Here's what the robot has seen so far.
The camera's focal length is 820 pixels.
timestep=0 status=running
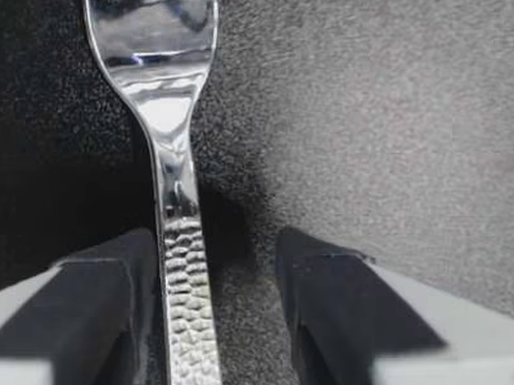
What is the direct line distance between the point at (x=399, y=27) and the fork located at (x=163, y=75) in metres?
~0.048 m
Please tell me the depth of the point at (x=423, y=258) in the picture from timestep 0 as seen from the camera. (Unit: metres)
~0.176 m
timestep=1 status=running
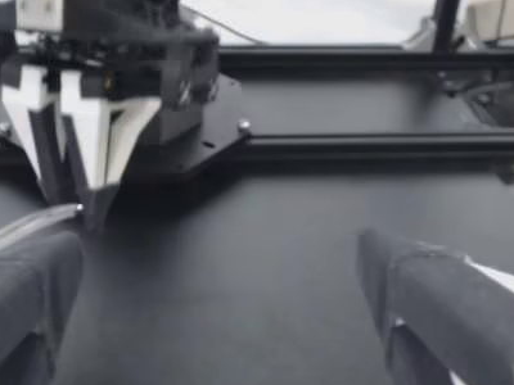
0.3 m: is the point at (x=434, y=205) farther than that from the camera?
yes
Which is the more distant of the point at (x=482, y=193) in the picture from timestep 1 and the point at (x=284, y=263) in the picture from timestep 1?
the point at (x=482, y=193) in the picture from timestep 1
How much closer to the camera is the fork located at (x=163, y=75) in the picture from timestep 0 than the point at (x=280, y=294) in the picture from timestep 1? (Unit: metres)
0.368 m
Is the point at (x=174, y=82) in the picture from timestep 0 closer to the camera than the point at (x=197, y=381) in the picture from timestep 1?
yes
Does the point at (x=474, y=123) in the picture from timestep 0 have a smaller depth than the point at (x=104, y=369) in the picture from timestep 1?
yes
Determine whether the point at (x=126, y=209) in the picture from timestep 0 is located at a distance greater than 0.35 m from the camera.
no
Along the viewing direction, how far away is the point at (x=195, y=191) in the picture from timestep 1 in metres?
~0.601 m
